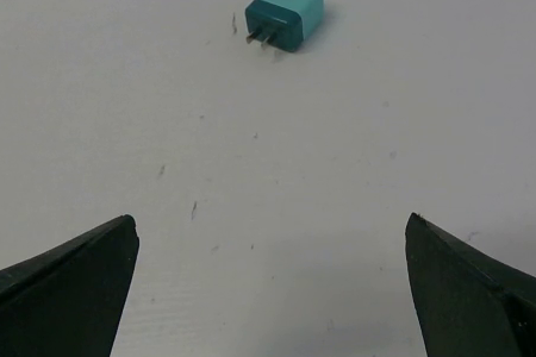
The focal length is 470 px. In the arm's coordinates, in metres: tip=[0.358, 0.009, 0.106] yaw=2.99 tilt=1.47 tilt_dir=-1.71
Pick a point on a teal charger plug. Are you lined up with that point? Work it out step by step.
Teal charger plug: at (284, 16)
Where the gripper would land if lowered straight down: (300, 323)
Gap right in the picture ~ -0.006 m
Gap up in the picture ~ 0.204 m
Picture right, in the arm's axes = (cos(yaw), sin(yaw)) = (cos(2.99), sin(2.99)) = (-0.989, 0.151)
Picture up, in the arm's axes = (-sin(yaw), cos(yaw)) = (-0.151, -0.989)
Move = gap right * picture right + gap up * picture up = -0.006 * (-0.989, 0.151) + 0.204 * (-0.151, -0.989) = (-0.025, -0.203) m
New position = tip + move = (0.358, 0.009) + (-0.025, -0.203) = (0.333, -0.194) m
Distance to move = sqrt((-0.025)**2 + (-0.203)**2) = 0.205 m
Lined up (within 0.02 m)? 0.205 >= 0.02, so no
